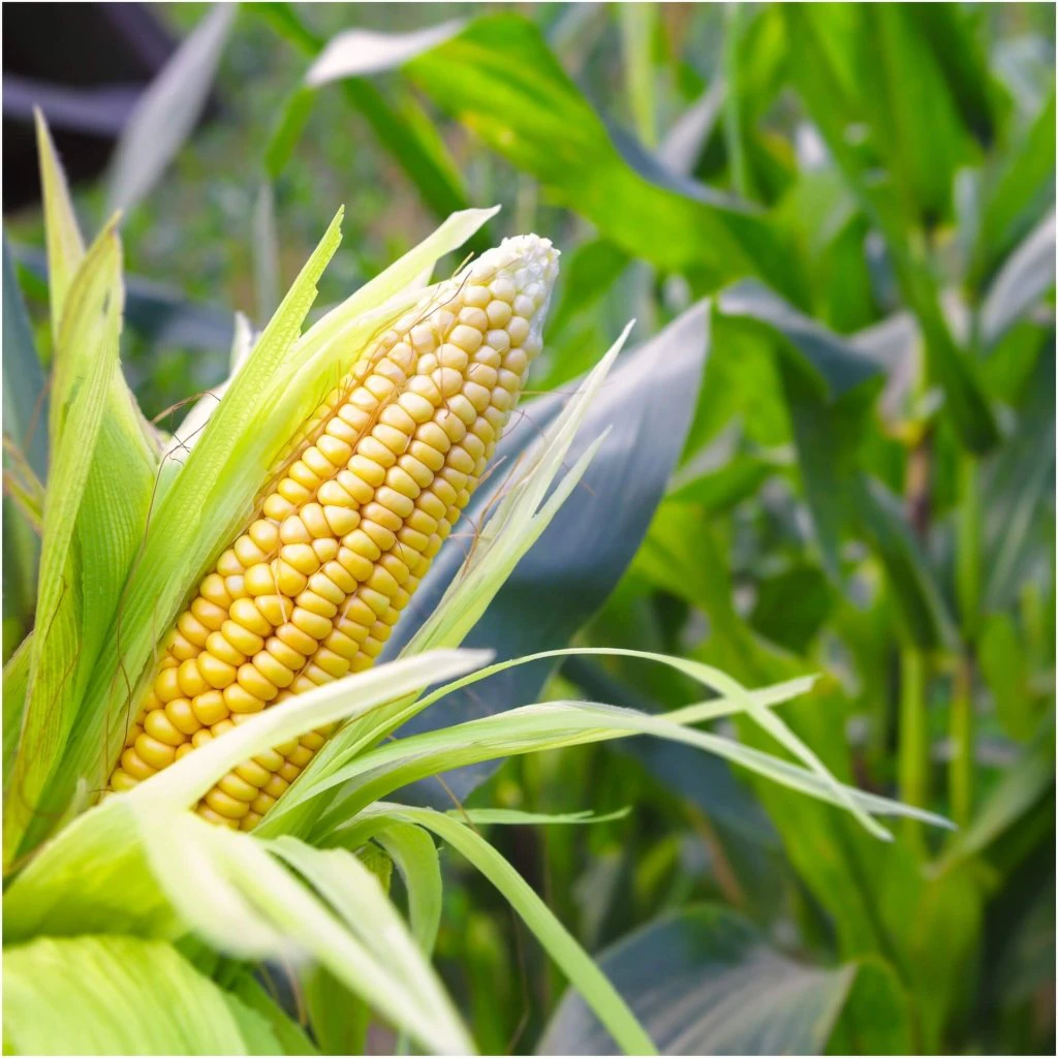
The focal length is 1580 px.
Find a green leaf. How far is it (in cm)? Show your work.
Location: (239, 469)
Edge pixels: (36, 825), (472, 211)
Size in the image = √((472 − 36)² + (825 − 211)²) = 753 px
Actual size ≈ 17.9 cm
Depth = focal length × actual size ÷ size in the image = 1580 × 17.9 ÷ 753 = 37.6 cm
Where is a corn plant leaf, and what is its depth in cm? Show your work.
Location: (116, 433)
Edge pixels: (39, 120), (60, 729)
Size in the image = √((60 − 39)² + (729 − 120)²) = 609 px
Actual size ≈ 14.2 cm
Depth = focal length × actual size ÷ size in the image = 1580 × 14.2 ÷ 609 = 36.8 cm
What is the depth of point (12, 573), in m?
0.417
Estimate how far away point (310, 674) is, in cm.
37.3
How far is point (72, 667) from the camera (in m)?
0.362
